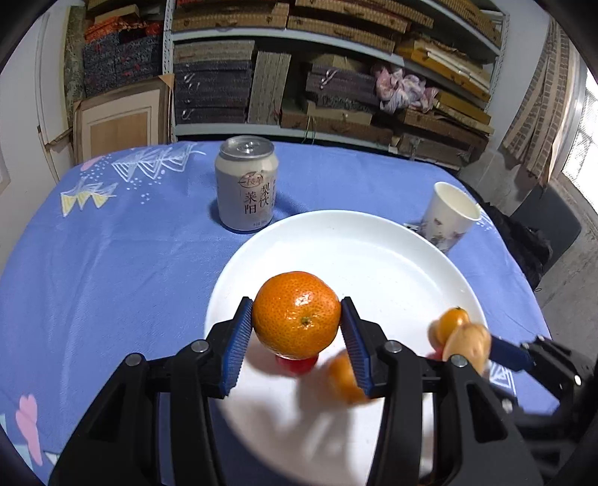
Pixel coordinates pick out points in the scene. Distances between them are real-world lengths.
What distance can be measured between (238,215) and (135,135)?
1049 mm

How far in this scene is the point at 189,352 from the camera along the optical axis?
0.073 metres

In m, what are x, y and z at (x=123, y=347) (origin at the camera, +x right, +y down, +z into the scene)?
(-0.144, 0.085, 0.139)

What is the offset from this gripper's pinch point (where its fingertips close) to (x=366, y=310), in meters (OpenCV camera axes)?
(0.064, 0.024, 0.065)

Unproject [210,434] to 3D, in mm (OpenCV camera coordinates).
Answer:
(-22, 50, 42)

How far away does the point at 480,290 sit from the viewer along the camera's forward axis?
0.772 ft

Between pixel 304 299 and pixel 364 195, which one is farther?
pixel 364 195

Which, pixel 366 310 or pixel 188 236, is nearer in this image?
pixel 366 310

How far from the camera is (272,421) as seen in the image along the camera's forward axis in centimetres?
11.5

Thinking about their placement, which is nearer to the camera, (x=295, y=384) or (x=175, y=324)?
(x=295, y=384)

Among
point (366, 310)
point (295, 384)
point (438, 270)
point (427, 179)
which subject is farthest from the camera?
point (427, 179)

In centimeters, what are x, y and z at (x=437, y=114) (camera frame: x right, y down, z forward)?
(77.5, -71.4, 92.3)

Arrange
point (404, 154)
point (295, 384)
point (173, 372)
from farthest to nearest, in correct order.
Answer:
point (404, 154) → point (295, 384) → point (173, 372)

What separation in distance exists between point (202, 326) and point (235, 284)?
4.9cm

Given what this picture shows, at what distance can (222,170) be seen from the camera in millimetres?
199

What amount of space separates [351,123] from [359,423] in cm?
122.9

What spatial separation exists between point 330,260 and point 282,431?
0.159m

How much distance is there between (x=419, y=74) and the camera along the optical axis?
2.781ft

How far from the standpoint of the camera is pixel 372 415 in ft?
0.429

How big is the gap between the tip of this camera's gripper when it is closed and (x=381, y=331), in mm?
57

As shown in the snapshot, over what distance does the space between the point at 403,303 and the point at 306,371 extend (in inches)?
4.87

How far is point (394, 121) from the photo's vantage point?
3.476ft

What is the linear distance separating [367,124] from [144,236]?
1.197 metres

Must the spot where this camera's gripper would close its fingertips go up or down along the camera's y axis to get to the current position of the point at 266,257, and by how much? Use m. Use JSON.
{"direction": "up", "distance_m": 0.025}

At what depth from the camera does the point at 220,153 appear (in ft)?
0.658

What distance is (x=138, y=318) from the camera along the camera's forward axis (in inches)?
6.30

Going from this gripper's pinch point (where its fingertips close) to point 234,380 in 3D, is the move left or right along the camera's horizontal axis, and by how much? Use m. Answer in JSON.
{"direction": "left", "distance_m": 0.023}
